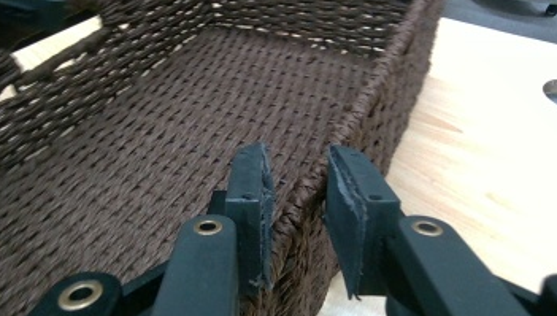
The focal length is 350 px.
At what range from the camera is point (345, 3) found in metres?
0.302

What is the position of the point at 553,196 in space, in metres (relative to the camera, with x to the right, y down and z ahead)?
(0.188, 0.026, 0.242)

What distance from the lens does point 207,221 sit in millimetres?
70

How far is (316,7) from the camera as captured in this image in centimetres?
31.5

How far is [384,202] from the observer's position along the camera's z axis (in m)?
0.074

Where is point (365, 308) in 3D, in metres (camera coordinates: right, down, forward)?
(0.049, 0.085, 0.198)

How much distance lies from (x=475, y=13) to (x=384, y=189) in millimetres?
1909

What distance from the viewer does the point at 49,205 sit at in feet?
0.771

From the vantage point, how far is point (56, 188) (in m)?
0.244

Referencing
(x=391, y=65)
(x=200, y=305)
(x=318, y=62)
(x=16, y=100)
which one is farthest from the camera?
(x=318, y=62)

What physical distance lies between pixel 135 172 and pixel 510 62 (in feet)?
1.212

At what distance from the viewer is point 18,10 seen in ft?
0.701

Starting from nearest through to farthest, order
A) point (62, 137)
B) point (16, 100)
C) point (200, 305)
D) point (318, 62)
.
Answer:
point (200, 305)
point (16, 100)
point (62, 137)
point (318, 62)

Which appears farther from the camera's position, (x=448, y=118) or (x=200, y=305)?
(x=448, y=118)

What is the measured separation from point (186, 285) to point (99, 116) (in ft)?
0.920

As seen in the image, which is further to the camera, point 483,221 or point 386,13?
point 386,13

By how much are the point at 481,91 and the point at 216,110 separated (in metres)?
0.244

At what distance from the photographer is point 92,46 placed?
0.894 feet

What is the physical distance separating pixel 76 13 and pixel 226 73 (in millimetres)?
129

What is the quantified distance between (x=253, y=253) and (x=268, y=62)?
27.7 cm

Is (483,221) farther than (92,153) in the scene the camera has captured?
No

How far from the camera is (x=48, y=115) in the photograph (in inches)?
10.32

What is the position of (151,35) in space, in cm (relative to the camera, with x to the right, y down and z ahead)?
(-11.8, -11.4, 31.4)
